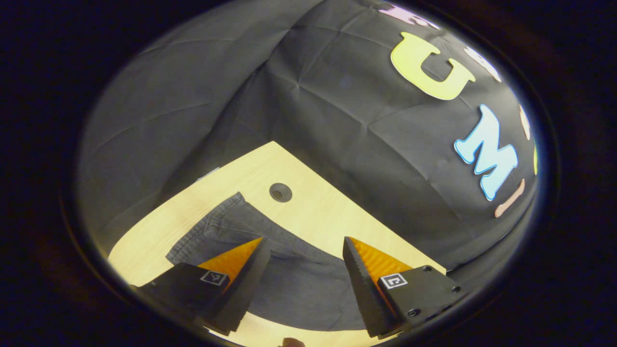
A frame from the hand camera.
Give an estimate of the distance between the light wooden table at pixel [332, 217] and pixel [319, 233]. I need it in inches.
3 inches or so.
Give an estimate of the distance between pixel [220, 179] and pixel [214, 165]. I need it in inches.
42 inches or so.
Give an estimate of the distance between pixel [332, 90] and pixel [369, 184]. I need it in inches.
19 inches or so.
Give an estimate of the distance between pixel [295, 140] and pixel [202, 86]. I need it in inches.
23 inches or so.
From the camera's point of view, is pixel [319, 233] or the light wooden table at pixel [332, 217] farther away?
the light wooden table at pixel [332, 217]
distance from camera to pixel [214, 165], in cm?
Approximately 121 centimeters.
